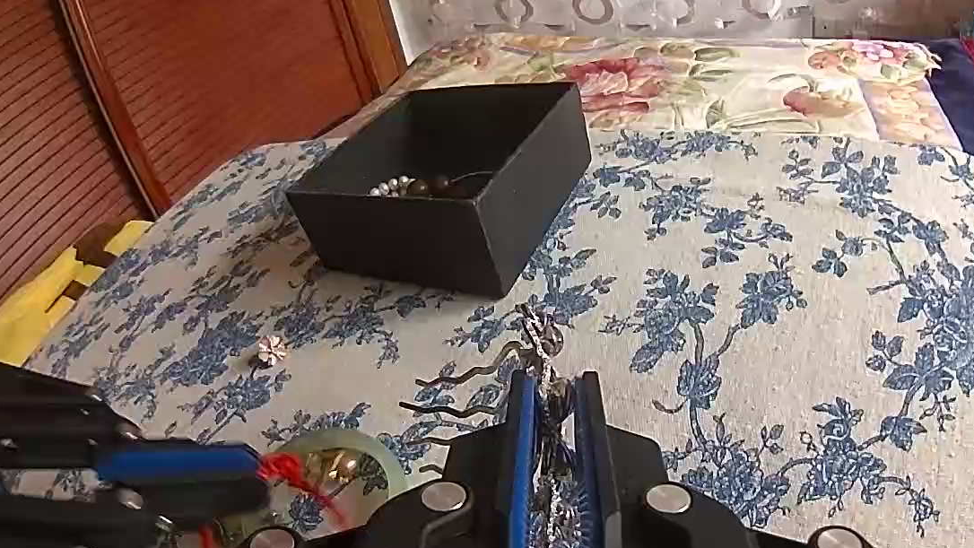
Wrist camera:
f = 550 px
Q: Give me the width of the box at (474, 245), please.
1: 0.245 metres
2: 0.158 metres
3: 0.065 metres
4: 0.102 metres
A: 2
